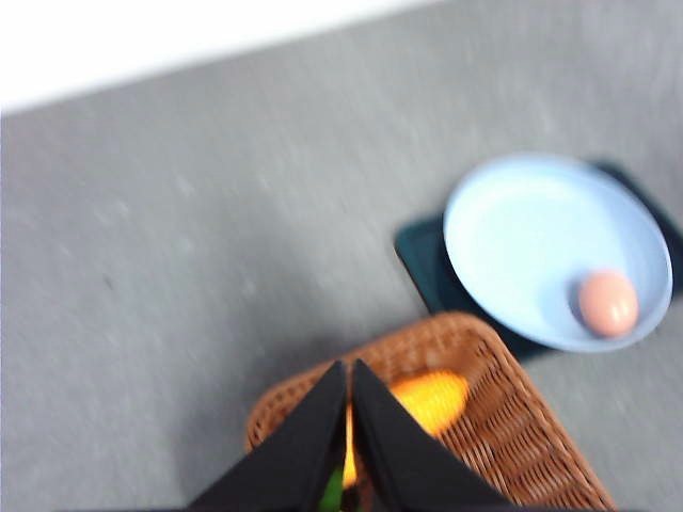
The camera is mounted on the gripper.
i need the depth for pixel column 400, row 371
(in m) It's 0.377 m away.
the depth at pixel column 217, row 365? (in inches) It's 16.5 in away.
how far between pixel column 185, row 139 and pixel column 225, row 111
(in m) Straight line: 0.064 m.
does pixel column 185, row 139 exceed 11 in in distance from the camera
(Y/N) Y
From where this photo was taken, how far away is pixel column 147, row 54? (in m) About 0.606 m.
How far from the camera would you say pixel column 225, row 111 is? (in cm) 59.9 cm from the camera.
